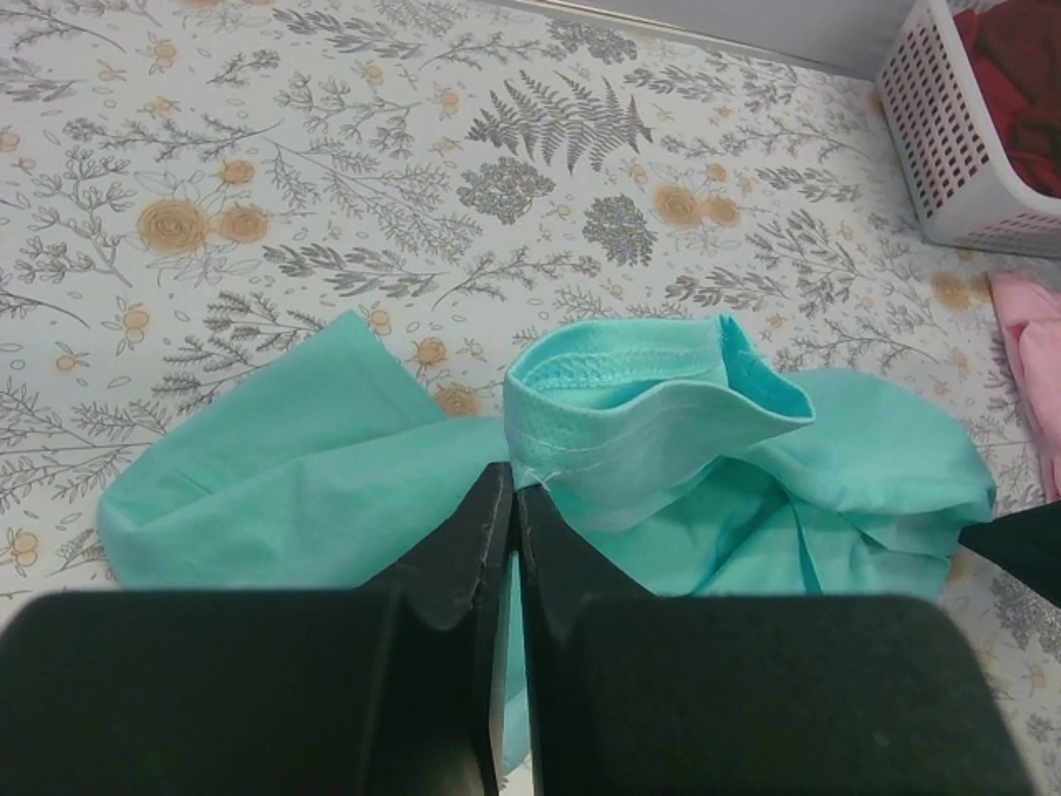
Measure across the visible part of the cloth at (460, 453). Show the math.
Actual span ≈ 49.4 cm
Opposite edges: (147, 451), (979, 457)
Span in the image = √((979 - 147)² + (457 - 451)²) = 832 px
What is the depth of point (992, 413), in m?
0.524
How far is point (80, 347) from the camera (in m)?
0.358
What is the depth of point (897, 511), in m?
0.394
